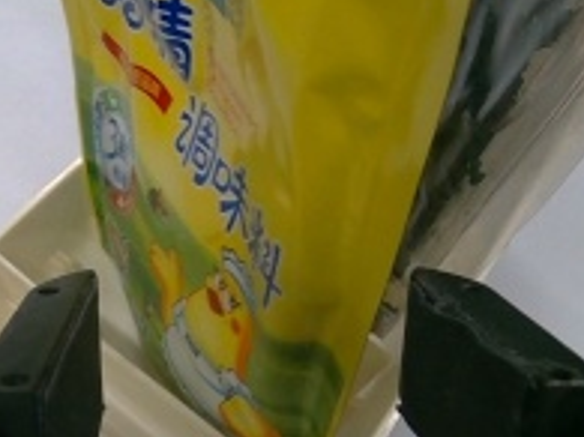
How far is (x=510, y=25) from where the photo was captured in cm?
15.1

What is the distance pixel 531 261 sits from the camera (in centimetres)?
32.4

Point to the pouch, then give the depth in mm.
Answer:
[268, 139], 121 mm

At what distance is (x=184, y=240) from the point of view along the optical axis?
172 millimetres

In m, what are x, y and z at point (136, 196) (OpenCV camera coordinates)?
(-0.047, -0.007, 0.194)

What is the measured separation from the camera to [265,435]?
0.17m

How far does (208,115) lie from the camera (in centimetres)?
15.4

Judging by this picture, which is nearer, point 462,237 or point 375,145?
point 375,145

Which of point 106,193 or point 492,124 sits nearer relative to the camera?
point 492,124

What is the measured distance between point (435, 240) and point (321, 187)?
0.08 metres

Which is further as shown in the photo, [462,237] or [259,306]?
[462,237]

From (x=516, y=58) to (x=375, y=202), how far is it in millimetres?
64

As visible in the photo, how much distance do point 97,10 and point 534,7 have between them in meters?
0.11

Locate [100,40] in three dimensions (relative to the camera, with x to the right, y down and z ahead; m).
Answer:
(-0.057, -0.053, 0.192)

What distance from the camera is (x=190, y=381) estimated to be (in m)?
0.20

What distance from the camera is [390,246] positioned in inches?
4.25

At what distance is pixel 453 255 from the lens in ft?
0.61
